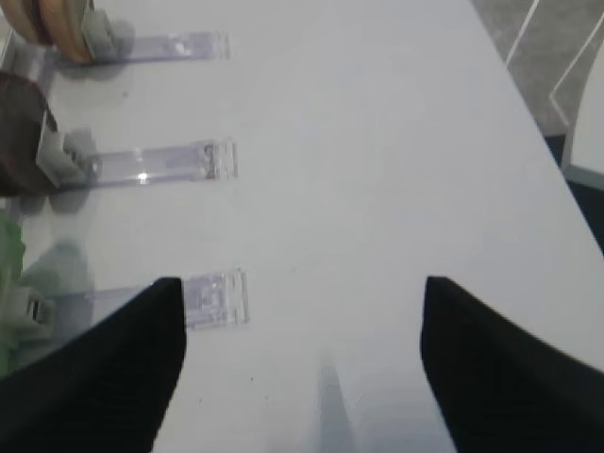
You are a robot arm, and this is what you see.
Depth of the surface at (372,232) from the viewer? (in inches)

It's about 14.0 in away.

Depth of the surface at (235,259) from the viewer? (in inches)

It's about 13.5 in away.

Depth of the surface at (517,17) from the viewer? (in inches)

It's about 66.8 in away.

Depth of the surface at (325,367) from the viewer? (in inches)

It's about 11.9 in away.

Depth of the surface at (92,366) from the viewer? (in inches)

It's about 3.0 in away.

